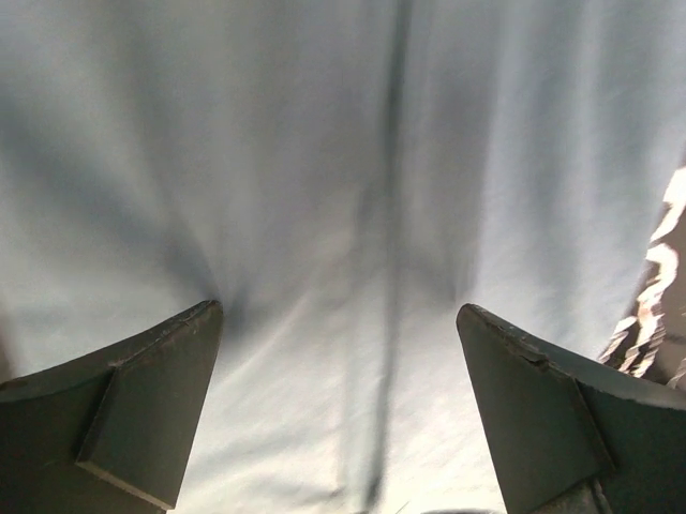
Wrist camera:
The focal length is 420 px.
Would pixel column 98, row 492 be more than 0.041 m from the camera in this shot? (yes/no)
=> Yes.
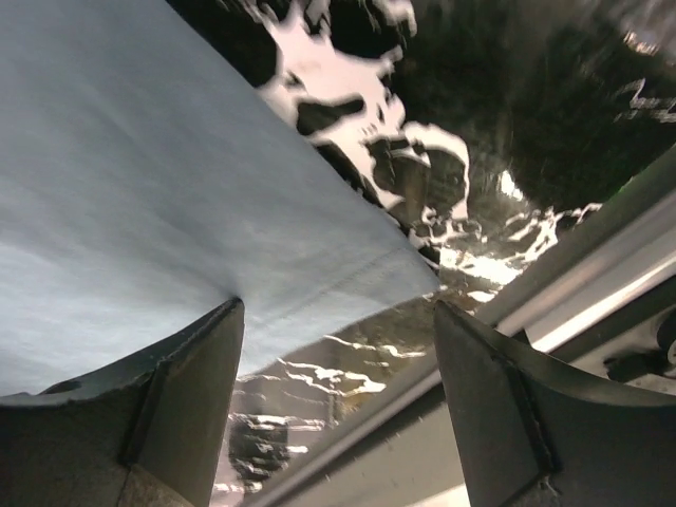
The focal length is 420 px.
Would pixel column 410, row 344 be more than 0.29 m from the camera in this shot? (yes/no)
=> No.
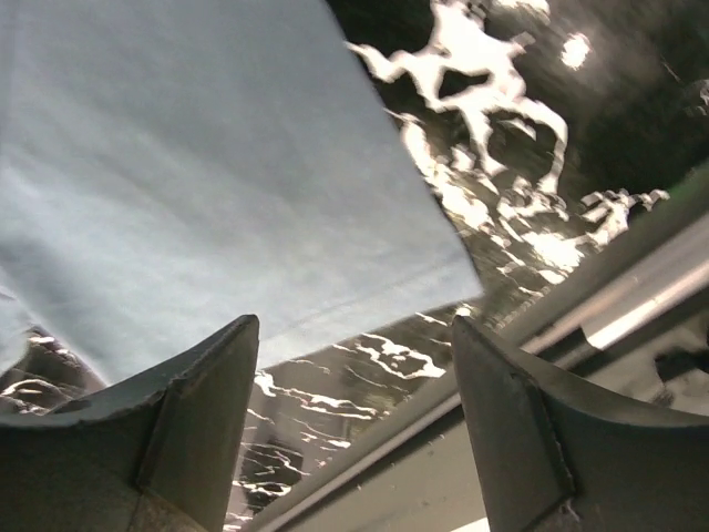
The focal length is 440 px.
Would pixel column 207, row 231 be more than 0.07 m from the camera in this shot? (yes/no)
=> Yes.
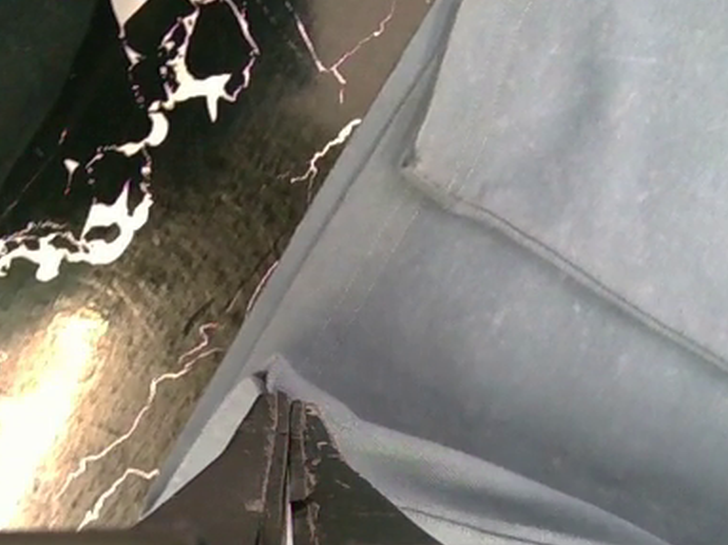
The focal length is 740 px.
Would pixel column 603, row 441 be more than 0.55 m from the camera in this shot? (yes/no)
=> No.
